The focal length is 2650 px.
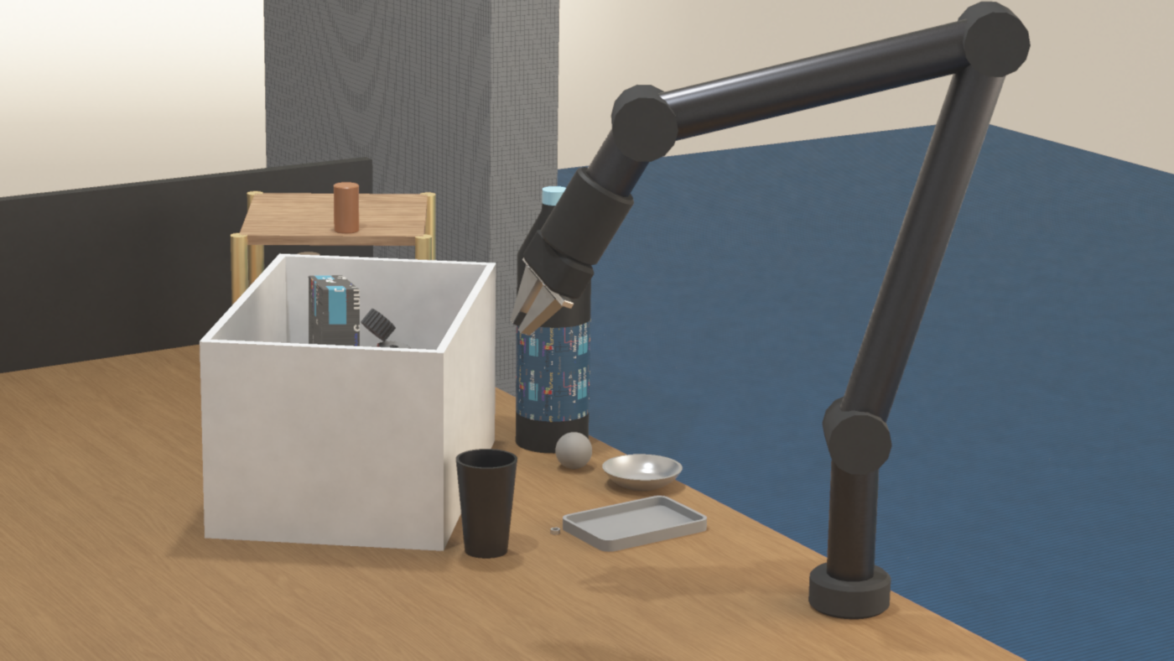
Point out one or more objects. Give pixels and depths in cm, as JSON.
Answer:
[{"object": "bowl", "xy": [641, 471], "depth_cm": 306.2}, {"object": "tray", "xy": [634, 523], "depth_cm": 290.2}]

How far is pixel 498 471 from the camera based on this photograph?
2.767m

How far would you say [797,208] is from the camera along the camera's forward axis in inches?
310.90

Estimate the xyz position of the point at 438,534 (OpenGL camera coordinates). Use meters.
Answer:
(-0.158, -0.217, -2.817)

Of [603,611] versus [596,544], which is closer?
[603,611]

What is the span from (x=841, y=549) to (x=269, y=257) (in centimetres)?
120.1

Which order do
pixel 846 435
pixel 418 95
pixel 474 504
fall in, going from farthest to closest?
1. pixel 418 95
2. pixel 474 504
3. pixel 846 435

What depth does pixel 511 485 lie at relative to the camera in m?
2.787

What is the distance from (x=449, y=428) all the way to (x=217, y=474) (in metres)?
0.252

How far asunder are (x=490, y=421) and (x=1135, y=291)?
13.786 feet

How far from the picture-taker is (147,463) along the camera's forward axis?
3083 mm

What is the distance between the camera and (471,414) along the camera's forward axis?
2.984 m

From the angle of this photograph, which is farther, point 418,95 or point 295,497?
point 418,95

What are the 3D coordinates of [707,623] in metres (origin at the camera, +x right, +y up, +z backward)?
(0.120, -0.292, -2.636)

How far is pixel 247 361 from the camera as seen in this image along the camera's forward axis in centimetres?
278.8

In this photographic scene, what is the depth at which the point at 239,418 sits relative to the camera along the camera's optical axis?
110.50 inches

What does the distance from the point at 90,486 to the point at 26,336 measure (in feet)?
1.589

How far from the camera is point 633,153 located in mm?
2515
